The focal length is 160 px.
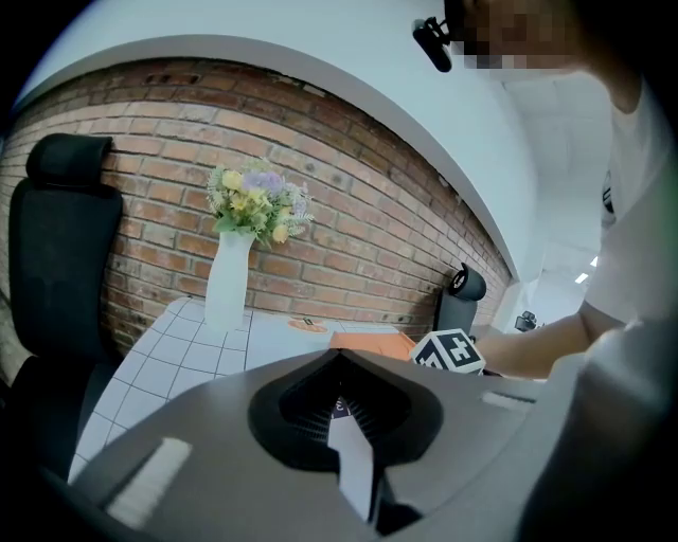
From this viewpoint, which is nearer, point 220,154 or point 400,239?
point 220,154

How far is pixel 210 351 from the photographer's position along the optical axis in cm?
24.7

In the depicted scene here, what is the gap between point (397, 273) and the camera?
623 millimetres

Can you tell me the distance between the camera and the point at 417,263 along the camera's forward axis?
65.2 centimetres

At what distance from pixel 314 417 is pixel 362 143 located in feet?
1.99

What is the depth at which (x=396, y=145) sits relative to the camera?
460mm

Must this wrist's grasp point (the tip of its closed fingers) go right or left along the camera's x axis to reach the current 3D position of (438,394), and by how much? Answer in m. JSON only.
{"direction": "right", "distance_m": 0.033}

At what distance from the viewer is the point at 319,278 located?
50.4 cm

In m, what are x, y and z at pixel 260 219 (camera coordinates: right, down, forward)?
(-0.149, -0.097, 0.281)

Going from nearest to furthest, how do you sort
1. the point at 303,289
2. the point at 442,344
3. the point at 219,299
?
the point at 442,344, the point at 219,299, the point at 303,289

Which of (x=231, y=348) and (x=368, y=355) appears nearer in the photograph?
(x=368, y=355)

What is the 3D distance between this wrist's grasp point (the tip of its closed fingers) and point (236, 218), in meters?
0.29

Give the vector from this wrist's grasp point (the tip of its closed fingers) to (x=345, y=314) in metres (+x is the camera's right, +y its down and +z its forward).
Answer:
(0.021, 0.113, 0.474)

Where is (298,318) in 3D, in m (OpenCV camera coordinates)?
(-0.131, 0.157, 0.508)

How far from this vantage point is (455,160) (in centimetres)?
40.4

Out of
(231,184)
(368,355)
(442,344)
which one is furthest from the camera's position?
(231,184)

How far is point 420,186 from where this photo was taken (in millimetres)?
546

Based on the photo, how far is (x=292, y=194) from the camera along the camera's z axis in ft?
1.03

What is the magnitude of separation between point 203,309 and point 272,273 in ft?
0.71

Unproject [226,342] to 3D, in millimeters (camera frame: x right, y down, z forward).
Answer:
(-244, 157, 291)

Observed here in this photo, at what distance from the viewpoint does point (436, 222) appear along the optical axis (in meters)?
0.63

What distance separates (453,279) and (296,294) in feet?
2.75

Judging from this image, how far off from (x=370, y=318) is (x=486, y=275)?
1.17 m

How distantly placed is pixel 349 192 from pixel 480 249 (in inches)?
40.24

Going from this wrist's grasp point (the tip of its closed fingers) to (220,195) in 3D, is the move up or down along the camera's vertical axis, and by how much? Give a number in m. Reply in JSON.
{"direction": "up", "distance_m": 0.186}

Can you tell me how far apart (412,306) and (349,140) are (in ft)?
2.40
